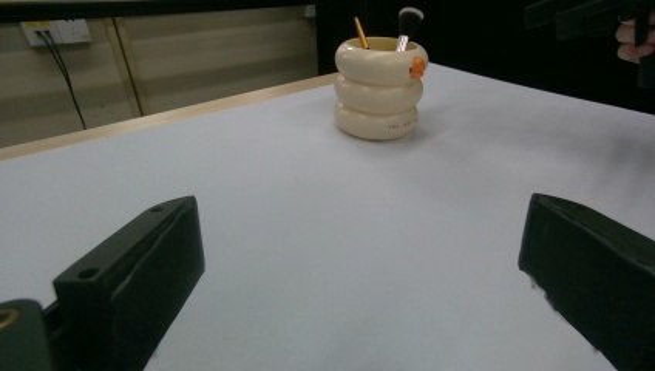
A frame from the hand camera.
(1) How far from the camera would you say the brush at (405, 19) is?
Options: 4.5 inches | 27.1 inches | 14.9 inches | 8.2 inches
Solution: 14.9 inches
(2) Does the cup have a width larger than 6 inches?
Options: Yes | No
Solution: No
